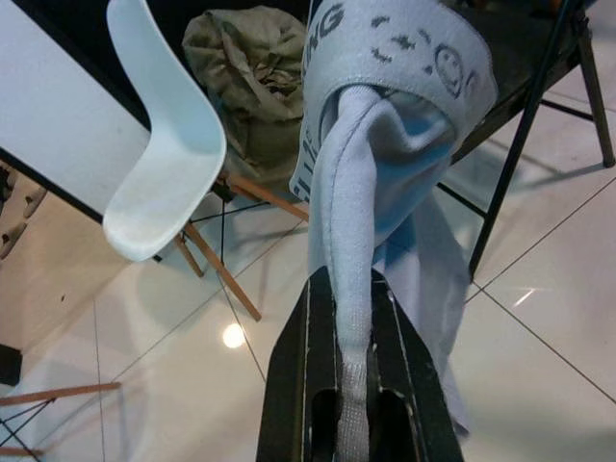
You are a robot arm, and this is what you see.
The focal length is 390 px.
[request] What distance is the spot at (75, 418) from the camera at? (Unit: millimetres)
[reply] 1157 mm
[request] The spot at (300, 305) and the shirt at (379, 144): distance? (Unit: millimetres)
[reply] 50 mm
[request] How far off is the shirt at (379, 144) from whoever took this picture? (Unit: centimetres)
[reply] 10.6 cm
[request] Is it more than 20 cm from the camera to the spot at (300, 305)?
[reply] No
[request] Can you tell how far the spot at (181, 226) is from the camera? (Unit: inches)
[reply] 32.5 in
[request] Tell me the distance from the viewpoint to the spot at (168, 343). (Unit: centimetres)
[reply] 116.9 cm
